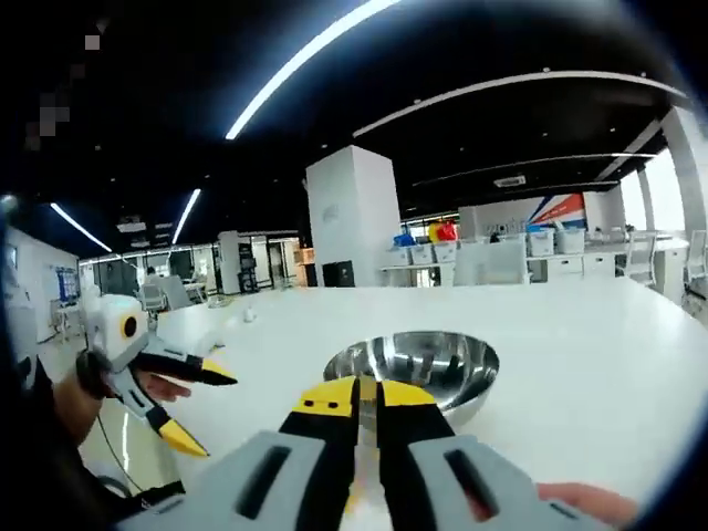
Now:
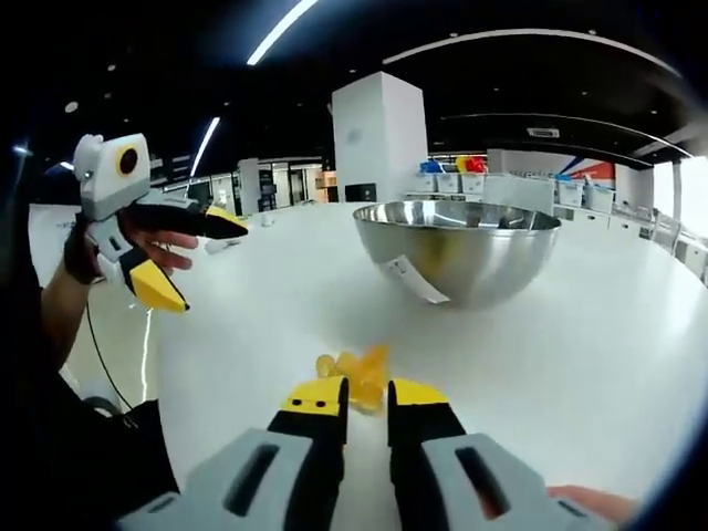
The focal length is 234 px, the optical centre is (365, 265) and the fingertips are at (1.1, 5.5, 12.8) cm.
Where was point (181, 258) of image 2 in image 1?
[182, 388]
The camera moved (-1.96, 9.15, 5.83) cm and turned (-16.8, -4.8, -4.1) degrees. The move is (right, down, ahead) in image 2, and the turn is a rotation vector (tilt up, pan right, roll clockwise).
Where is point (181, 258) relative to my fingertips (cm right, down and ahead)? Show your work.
Same point in image 1: (182, 388)
Lens distortion: too large to triangulate
Depth by eye ~ 21.3 cm
Right of the camera ~ -21.6 cm
Down from the camera ~ -0.9 cm
From the fingertips = (right, down, depth) - fingertips = (-21.6, -0.9, 21.3) - (1.1, 5.5, 12.8) = (-22.7, -6.4, 8.5) cm
Between the fingers? no
